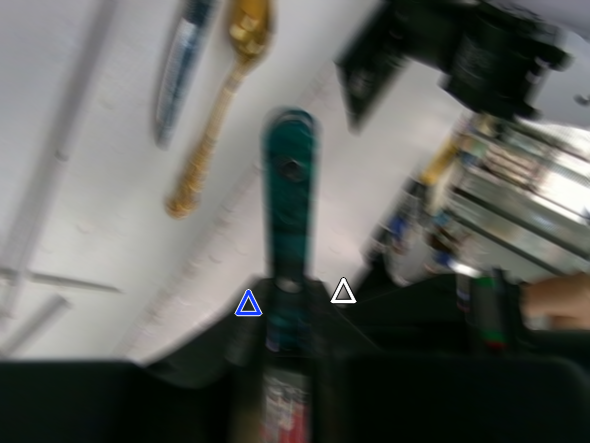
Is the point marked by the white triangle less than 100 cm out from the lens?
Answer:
yes
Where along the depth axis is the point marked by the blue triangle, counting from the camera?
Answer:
11.6 cm
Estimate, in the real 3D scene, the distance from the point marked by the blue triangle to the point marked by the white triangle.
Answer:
74.2 cm
